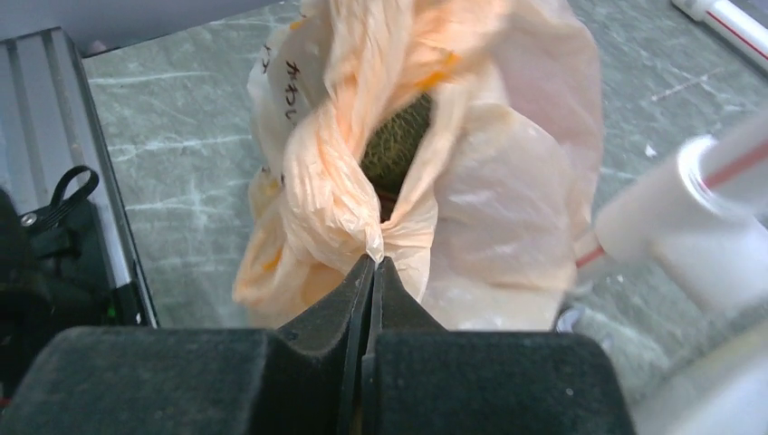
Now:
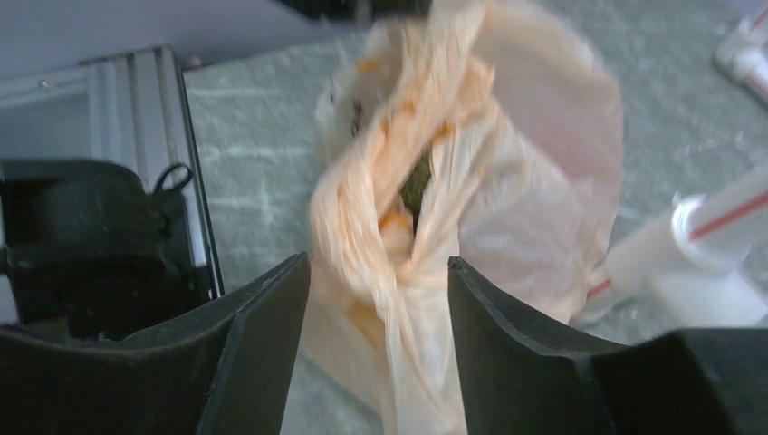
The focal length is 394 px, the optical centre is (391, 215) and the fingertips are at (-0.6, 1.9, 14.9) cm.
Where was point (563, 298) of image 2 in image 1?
[559, 265]
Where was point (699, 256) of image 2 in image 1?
[718, 207]
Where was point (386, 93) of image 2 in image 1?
[325, 47]
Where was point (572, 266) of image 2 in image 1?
[565, 229]
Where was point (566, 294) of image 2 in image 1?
[562, 260]
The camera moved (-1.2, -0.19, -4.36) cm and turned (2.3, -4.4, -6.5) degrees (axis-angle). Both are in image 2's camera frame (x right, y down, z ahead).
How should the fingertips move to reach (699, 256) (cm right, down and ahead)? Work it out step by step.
In image 1: (718, 207)
Lens distortion: small
Without the rotation = (718, 207) rotated by (-2.3, 4.4, 6.5) degrees = (771, 264)
Shift in x = 771 − 699 = 72 px
Pixels from centre = 771 − 391 = 380 px
Depth = (focal length × move right − pixels from centre × move ahead) ÷ shift = (394 × (-1.2) − 380 × (-4.36)) ÷ 72 = (-472.8 − (-1656.8)) ÷ 72 = 1184 ÷ 72 = 16.4 cm
Right of the camera ≈ 13.0 cm
Down from the camera ≈ 1.7 cm
Offset = (right, down, depth) − fingertips = (13.0, 1.7, 16.4) − (-0.6, 1.9, 14.9) = (13.6, -0.2, 1.5) cm
If I closed now, would that point be between the fingertips? no
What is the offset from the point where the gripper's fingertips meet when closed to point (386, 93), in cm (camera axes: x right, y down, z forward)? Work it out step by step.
In image 1: (325, 47)
Lens distortion: small
Without the rotation = (325, 47) rotated by (-2.3, 4.4, 6.5) degrees = (375, 62)
Shift in y = 62 − 93 = -31 px
Pixels from centre = 62 − 215 = -153 px
Depth = (focal length × move down − pixels from centre × move ahead) ÷ shift = (394 × (-0.19) − (-153) × (-4.36)) ÷ (-31) = (-74.86 − 667.08) ÷ (-31) = -741.94 ÷ (-31) = 23.9 cm
Right of the camera = (x − centre x) × depth ÷ focal length = (386 − 391) × 23.9 ÷ 394 = -0.3 cm
Down from the camera = (y − centre y) × depth ÷ focal length = (93 − 215) × 23.9 ÷ 394 = -7.4 cm
Offset = (right, down, depth) − fingertips = (-0.3, -7.4, 23.9) − (-0.6, 1.9, 14.9) = (0.3, -9.3, 9.0) cm
If I closed now, would that point be between the fingertips? no
